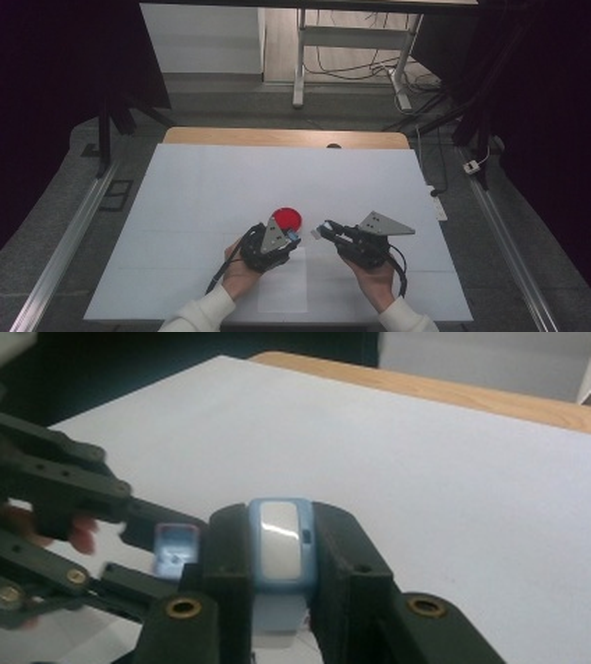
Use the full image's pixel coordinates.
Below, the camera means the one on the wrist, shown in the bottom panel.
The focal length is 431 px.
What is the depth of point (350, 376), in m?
0.560
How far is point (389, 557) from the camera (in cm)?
26.6
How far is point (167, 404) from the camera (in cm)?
51.6
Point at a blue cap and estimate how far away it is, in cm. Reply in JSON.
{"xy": [175, 546], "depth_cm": 17.3}
